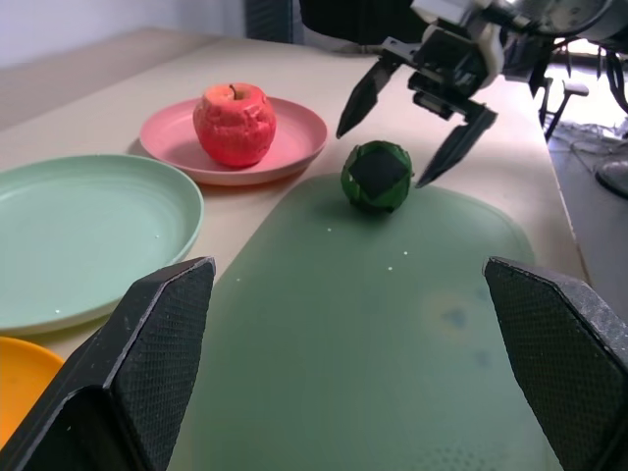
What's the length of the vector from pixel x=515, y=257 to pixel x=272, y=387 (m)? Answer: 0.208
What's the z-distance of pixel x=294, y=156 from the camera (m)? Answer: 0.397
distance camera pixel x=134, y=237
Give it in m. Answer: 0.291
